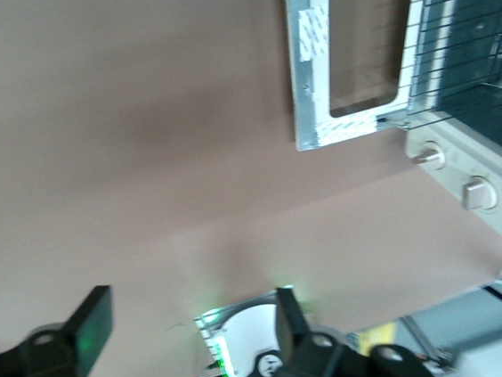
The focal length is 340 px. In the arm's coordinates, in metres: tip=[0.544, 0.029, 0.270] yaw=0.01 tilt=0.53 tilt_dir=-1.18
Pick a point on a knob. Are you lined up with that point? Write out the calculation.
Knob: at (479, 192)
Where the gripper would land: (157, 85)
Offset right in the image ≈ 0.310 m
Offset up in the image ≈ -0.091 m
Image right, in the arm's axes = (cos(yaw), sin(yaw)) = (cos(0.01), sin(0.01)) = (1.000, 0.010)
Image up, in the arm's axes = (-sin(yaw), cos(yaw)) = (-0.010, 1.000)
Move = offset right × image right + offset up × image up = 0.310 × (1.000, 0.010) + (-0.091) × (-0.010, 1.000) = (0.311, -0.088) m
Goal = tip + move = (0.544, 0.029) + (0.311, -0.088) = (0.855, -0.059) m
Length of the move = √(0.311² + (-0.088)²) = 0.323 m
Lined up (within 0.02 m)? 0.323 ≥ 0.02, so no
